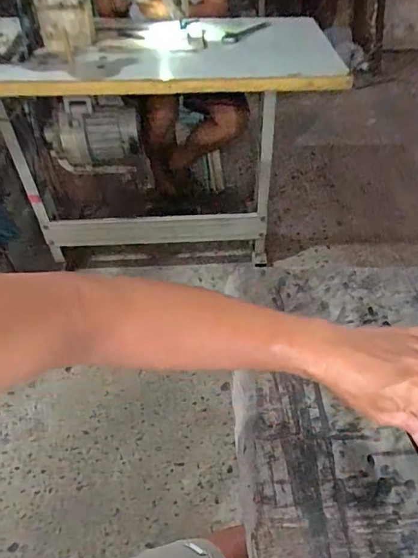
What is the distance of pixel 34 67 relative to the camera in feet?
3.846

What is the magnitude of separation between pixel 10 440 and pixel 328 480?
1130 mm

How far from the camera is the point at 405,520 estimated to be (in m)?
0.396

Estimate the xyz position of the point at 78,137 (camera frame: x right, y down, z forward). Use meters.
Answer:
(-0.351, -0.376, 1.277)

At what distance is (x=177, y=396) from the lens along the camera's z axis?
4.517 ft

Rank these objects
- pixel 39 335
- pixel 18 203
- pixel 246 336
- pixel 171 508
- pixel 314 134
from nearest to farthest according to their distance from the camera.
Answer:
pixel 39 335, pixel 246 336, pixel 171 508, pixel 18 203, pixel 314 134

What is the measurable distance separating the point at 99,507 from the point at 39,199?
944 millimetres

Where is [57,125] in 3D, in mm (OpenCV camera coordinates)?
(-405, -406, 1275)

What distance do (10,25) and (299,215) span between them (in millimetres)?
1250

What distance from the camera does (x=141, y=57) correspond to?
50.80 inches

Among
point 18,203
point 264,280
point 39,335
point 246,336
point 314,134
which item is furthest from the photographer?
point 314,134

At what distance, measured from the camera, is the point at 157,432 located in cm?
129.1

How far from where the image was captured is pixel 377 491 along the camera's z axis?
0.416m

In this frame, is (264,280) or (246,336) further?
(264,280)

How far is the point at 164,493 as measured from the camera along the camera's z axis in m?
1.157

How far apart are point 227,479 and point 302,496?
0.842 metres

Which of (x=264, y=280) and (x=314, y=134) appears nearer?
(x=264, y=280)

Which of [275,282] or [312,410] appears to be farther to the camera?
[275,282]

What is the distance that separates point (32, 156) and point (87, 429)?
82.4 centimetres

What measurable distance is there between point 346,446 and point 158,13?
1403 millimetres

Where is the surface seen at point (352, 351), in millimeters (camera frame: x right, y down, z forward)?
(119, 61, 358)

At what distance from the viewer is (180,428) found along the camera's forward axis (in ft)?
4.269

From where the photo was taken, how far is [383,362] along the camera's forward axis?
0.347 meters
